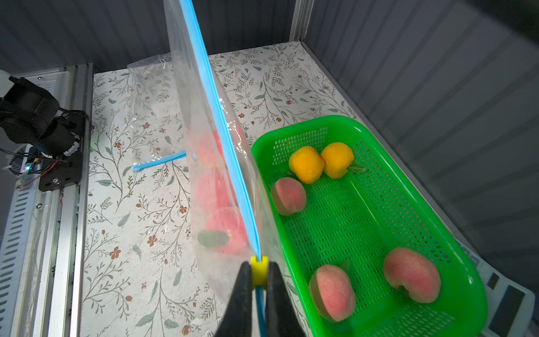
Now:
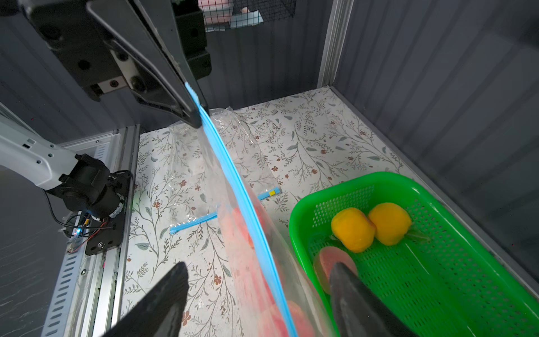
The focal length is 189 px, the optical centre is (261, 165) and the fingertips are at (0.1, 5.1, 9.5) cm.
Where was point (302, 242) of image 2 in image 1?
[261, 173]
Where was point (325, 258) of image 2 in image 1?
[280, 184]
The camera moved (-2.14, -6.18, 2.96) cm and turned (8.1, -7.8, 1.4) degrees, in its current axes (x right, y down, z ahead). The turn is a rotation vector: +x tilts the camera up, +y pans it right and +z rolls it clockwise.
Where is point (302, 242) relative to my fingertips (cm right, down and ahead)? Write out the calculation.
In image 1: (261, 173)
Lens distortion: small, but non-square pixels can throw off triangulation
Estimated depth ≈ 31.3 cm
Right of the camera ≈ 6.8 cm
Down from the camera ≈ 11.9 cm
Offset = (right, down, depth) − fingertips = (6.8, 11.9, 31.3) − (0.1, 5.1, 9.5) = (6.7, 6.8, 21.8) cm
Between the fingers? no
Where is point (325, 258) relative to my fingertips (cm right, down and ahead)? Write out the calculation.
In image 1: (280, 184)
Lens distortion: small, but non-square pixels can throw off triangulation
Estimated depth ≈ 32.0 cm
Right of the camera ≈ 10.9 cm
Down from the camera ≈ 14.7 cm
Offset = (right, down, depth) − fingertips = (10.9, 14.7, 32.0) − (0.1, 5.1, 9.5) = (10.8, 9.6, 22.5) cm
Between the fingers? no
